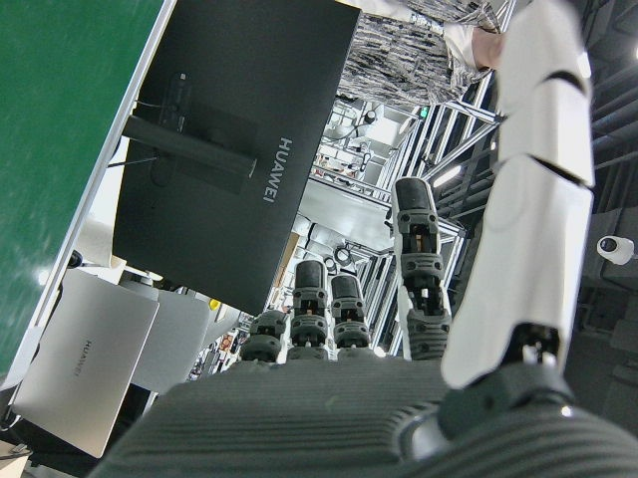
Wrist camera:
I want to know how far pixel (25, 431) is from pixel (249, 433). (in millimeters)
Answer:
1070 millimeters.
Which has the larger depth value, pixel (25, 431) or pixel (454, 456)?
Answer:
Pixel (25, 431).
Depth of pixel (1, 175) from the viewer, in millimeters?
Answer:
255 millimeters.
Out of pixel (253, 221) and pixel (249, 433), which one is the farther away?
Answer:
Pixel (253, 221).
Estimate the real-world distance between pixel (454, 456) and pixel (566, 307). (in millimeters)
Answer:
28 millimeters.
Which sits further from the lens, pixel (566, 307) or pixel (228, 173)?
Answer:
Pixel (228, 173).
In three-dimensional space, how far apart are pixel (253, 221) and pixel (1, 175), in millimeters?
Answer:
529 millimeters.
